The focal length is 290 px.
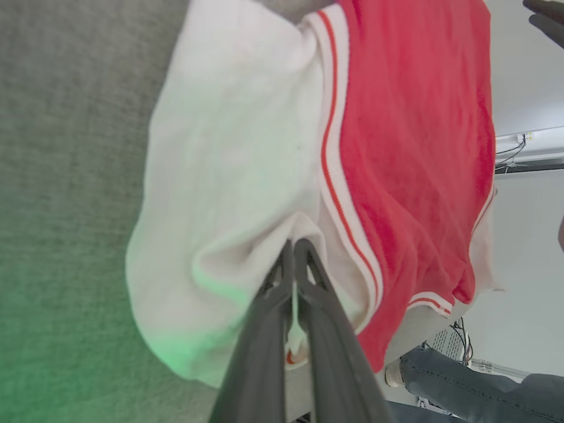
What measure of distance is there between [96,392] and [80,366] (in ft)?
0.037

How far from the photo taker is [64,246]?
0.259 ft

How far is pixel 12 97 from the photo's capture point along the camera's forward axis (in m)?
0.066

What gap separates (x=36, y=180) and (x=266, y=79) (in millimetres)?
74

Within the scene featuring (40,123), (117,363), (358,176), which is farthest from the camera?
(358,176)

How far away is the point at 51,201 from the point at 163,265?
0.034m

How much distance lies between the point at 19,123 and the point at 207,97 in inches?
1.91

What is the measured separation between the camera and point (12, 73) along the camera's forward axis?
6.6 cm

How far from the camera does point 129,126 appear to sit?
84 mm

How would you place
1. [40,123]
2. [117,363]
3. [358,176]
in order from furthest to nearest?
[358,176]
[117,363]
[40,123]

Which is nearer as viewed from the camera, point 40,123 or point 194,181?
point 40,123

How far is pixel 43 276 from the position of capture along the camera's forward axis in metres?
0.077

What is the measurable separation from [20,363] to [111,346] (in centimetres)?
2.2

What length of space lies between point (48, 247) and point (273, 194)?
0.218 feet

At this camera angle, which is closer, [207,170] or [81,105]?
[81,105]

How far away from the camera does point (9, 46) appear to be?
0.211 feet

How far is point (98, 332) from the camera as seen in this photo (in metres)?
0.089

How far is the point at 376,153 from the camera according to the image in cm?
16.3

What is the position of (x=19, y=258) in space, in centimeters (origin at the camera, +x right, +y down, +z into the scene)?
(-6.6, 1.2, 7.4)

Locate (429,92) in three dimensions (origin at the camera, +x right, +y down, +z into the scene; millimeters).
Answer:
(103, -83, 195)

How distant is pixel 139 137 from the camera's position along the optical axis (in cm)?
8.8

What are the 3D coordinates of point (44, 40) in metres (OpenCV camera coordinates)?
(-0.057, -0.041, 0.068)
